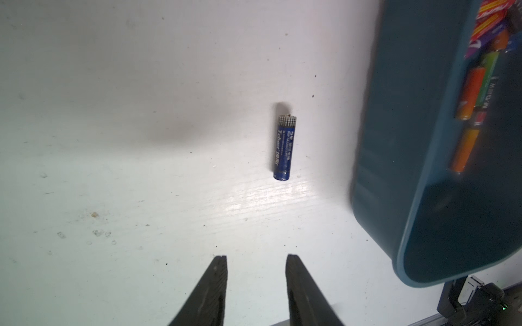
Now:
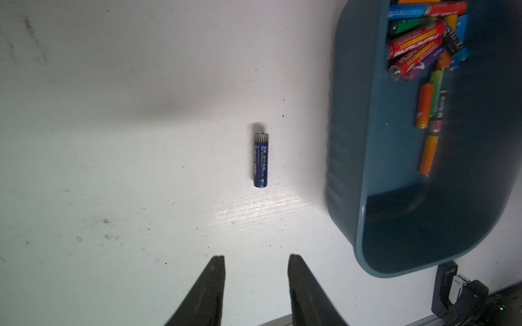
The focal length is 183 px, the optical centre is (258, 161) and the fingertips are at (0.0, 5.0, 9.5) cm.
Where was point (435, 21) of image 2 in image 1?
out of view
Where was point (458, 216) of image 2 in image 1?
[494, 219]
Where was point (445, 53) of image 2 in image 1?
[504, 32]
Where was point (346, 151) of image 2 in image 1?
[392, 142]
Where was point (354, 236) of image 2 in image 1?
[396, 244]
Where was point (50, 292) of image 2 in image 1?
[27, 296]
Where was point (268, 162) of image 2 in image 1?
[292, 150]
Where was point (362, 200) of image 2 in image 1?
[413, 204]
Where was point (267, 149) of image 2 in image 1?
[293, 135]
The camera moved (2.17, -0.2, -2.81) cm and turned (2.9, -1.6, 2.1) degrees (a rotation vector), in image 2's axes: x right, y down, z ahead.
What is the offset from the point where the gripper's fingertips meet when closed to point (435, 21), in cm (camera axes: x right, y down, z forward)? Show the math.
Match in image 1: out of view, so can't triangulate
Estimated depth ≈ 15.8 cm
Right of the camera ≈ 15.4 cm
Down from the camera ≈ -11.4 cm
From the fingertips = (right, down, depth) − fingertips = (15.4, -11.4, 15.8) − (0.0, 5.0, 9.5) = (15.4, -16.4, 6.3) cm
Would closing now pinch that exact spot? no
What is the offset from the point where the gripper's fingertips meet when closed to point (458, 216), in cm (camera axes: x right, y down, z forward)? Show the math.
Match in image 1: (494, 219)
Lens distortion: small
Corrected for the turn = (494, 219) rotated by (-2.9, 1.6, -2.1) degrees = (515, 222)
Disparity in x = 515 − 458 = 57 px
Pixels from centre = 515 − 258 = 257 px
Depth = (focal length × move right − pixels from centre × move ahead) / disparity = (183 × 2.17 − 257 × (-2.81)) / 57 = (397.11 − (-722.17)) / 57 = 1119.28 / 57 = 19.6 cm
Right of the camera ≈ 21.5 cm
Down from the camera ≈ 5.5 cm
From the fingertips = (right, down, depth) − fingertips = (21.5, 5.5, 19.6) − (0.0, 5.0, 9.5) = (21.5, 0.5, 10.1) cm
Would closing now pinch that exact spot? no
